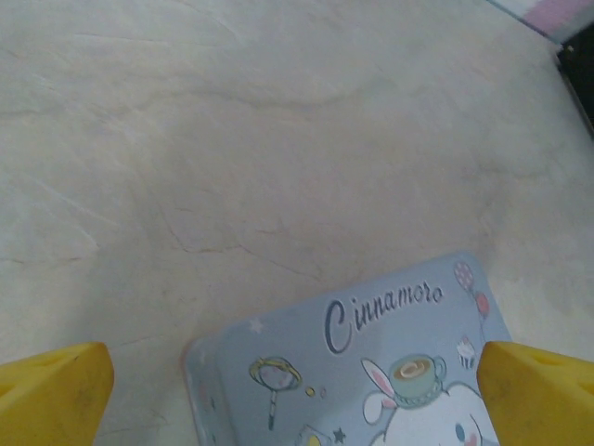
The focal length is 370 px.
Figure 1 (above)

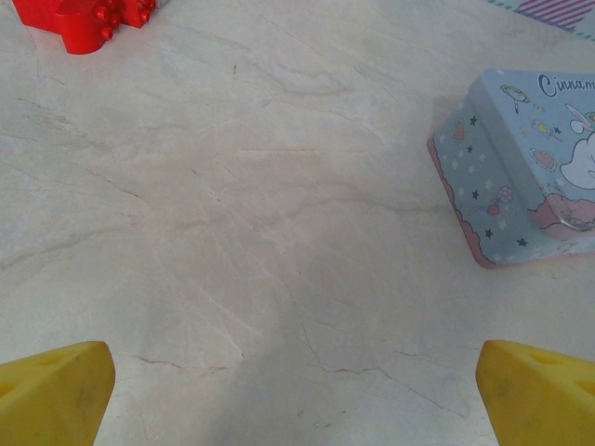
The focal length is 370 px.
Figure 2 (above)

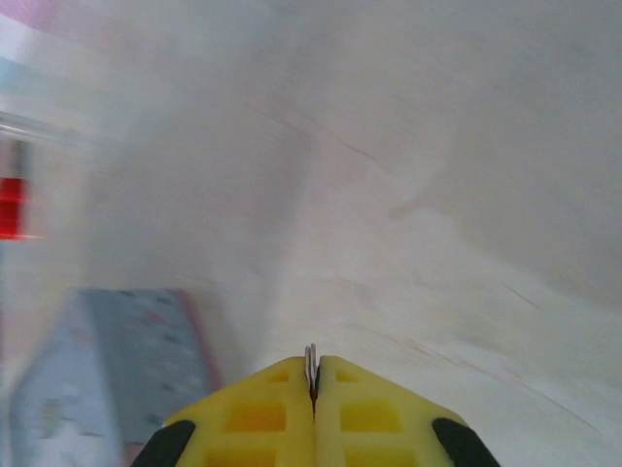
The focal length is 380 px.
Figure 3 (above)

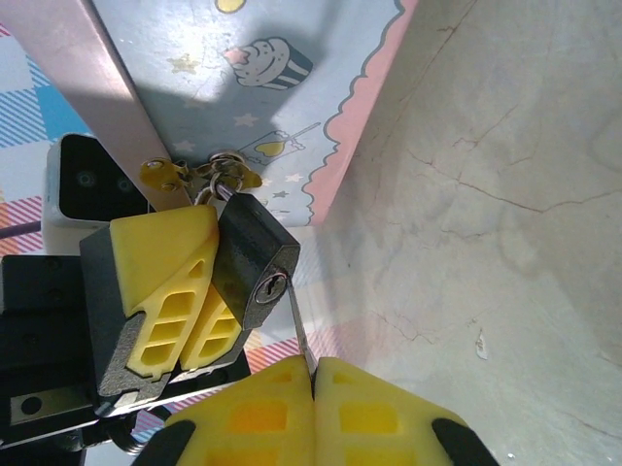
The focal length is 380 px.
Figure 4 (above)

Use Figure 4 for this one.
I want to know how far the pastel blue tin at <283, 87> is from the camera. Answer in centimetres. 10.1
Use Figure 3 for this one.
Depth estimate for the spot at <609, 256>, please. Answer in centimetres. 13.3
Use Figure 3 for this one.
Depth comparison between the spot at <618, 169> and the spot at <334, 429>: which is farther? spot at <618, 169>
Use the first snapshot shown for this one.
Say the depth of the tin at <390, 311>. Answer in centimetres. 17.9
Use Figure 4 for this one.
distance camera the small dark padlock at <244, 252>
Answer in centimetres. 11.1
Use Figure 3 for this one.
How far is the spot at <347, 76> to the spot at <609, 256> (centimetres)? 14.8
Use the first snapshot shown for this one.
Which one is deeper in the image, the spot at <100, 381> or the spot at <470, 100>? spot at <470, 100>
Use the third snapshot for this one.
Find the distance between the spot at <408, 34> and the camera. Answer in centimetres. 18.8
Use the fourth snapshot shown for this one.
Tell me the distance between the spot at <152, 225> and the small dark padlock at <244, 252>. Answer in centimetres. 3.5
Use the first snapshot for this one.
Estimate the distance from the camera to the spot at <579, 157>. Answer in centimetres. 54.0
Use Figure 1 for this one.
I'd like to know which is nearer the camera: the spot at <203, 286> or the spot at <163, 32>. spot at <203, 286>
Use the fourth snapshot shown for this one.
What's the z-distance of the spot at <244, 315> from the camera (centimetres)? 11.4
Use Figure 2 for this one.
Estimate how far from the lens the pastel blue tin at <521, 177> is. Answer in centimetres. 22.9
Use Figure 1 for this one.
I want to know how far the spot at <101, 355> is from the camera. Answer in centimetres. 8.9
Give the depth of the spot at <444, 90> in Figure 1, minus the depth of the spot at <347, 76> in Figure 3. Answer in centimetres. 21.6
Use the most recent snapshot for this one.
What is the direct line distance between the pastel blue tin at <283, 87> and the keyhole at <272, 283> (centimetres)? 5.5
